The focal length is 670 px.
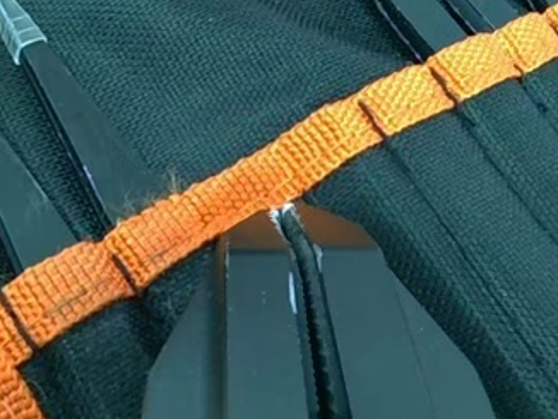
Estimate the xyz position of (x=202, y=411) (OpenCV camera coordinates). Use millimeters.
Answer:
(-7, 18, 61)

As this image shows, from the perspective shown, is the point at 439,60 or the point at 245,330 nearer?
the point at 245,330

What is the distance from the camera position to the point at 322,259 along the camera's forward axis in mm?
77

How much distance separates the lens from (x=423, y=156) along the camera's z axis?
11.3 cm

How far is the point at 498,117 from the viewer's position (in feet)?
0.397

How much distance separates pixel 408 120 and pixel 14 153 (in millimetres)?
67

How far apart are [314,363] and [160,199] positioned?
0.046 meters

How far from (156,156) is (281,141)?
0.069 feet

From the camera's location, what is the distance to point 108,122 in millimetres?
110

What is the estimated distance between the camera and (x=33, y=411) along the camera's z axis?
9.1cm

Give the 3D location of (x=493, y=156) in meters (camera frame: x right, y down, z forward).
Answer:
(0.036, -0.009, 0.116)

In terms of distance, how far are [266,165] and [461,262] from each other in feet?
0.111

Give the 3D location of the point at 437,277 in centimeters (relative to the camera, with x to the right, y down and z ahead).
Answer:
(2.3, 1.0, 10.3)

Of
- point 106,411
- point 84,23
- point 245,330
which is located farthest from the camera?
point 84,23

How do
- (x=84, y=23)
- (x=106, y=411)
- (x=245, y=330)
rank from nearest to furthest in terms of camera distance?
(x=245, y=330), (x=106, y=411), (x=84, y=23)

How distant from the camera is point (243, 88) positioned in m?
0.118

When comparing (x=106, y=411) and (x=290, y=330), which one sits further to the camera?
(x=106, y=411)

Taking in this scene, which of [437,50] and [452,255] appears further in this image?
[437,50]

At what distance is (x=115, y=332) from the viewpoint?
9.6 cm

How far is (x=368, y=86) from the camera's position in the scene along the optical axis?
4.77 inches

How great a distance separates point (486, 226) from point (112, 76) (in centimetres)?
6.7

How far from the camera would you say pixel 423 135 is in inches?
4.56

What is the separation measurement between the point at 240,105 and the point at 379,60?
2.9 centimetres
